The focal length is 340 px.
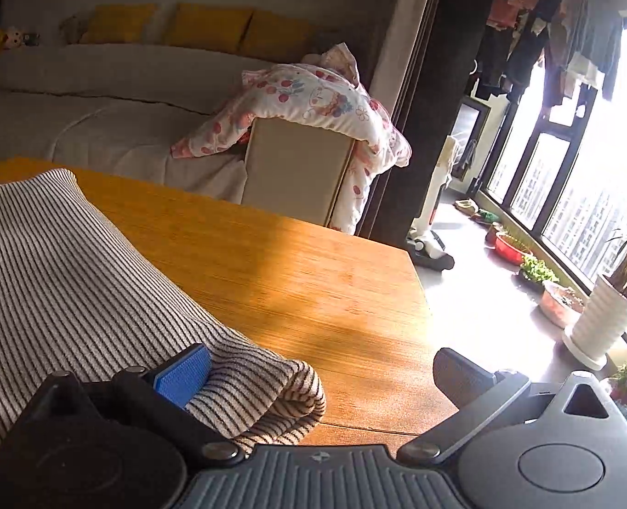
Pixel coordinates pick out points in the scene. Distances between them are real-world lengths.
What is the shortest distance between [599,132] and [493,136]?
1.718 meters

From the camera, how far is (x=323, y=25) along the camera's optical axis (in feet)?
4.297

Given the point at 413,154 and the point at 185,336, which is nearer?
the point at 185,336

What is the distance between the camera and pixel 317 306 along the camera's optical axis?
10.67 inches

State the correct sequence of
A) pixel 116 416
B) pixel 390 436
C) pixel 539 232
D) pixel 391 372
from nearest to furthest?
pixel 116 416 → pixel 390 436 → pixel 391 372 → pixel 539 232

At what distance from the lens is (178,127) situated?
975mm

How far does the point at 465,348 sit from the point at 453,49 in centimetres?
115.3

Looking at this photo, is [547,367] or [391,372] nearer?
[391,372]

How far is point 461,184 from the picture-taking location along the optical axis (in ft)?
12.417

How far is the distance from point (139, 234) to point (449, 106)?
1.258m

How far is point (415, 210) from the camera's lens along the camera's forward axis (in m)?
1.411

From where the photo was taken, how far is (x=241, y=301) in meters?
0.249

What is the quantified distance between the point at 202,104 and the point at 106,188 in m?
1.156

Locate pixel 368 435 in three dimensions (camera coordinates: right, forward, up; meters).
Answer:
(0.031, 0.174, -0.103)

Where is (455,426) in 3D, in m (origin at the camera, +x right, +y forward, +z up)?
(0.030, 0.062, -0.036)

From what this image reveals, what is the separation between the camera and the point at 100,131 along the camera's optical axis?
32.72 inches

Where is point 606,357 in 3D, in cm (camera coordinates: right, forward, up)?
(152.2, 123.8, -51.2)

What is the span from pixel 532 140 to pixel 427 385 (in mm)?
3466

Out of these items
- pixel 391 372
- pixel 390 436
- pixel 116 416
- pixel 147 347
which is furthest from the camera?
pixel 391 372

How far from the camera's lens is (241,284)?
26.7cm

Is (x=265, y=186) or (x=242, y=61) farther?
(x=242, y=61)

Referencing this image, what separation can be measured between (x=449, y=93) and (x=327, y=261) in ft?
3.679

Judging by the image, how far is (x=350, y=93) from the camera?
2.386ft
